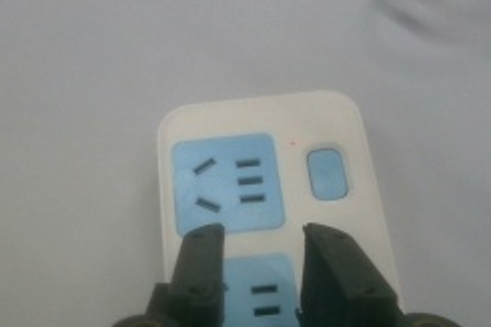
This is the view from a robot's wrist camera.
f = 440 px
Measure longest side of the small blue switch. [meters] About 0.018 m.
I'd like the distance from the camera to the small blue switch. [meters] About 0.143 m.
How wide is the small blue switch, so I know how far to open the claw (meters)? About 0.011 m.
What is the Euclidean distance between the small blue switch located at (325, 173) and the strip located at (263, 171) (meters)? About 0.020 m.
Estimate depth: the strip. [meters] About 0.143 m.
